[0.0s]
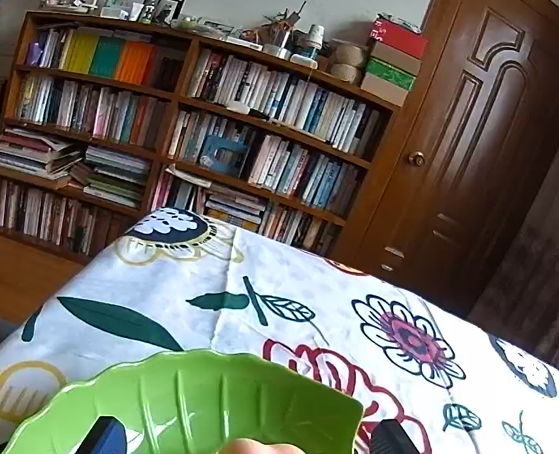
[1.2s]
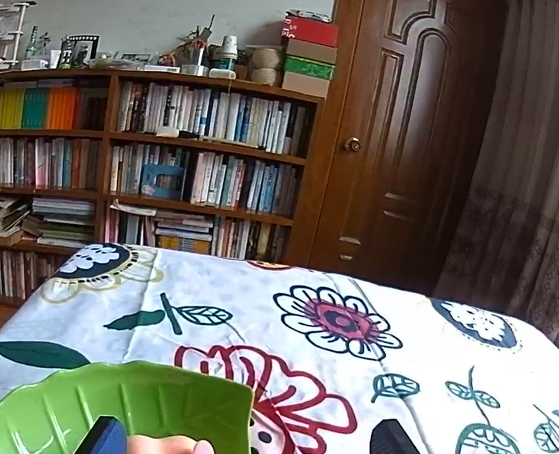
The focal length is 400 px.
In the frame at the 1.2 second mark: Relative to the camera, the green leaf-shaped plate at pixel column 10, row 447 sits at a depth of 16 cm.
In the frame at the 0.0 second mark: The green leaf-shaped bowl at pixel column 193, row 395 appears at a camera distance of 21 cm.
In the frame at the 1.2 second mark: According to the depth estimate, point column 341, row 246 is 189 cm from the camera.
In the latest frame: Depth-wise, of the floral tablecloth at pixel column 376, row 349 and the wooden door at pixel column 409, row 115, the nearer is the floral tablecloth.
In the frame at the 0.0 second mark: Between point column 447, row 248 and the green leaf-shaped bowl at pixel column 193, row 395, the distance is 185 cm.
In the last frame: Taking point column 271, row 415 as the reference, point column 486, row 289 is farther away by 129 cm.
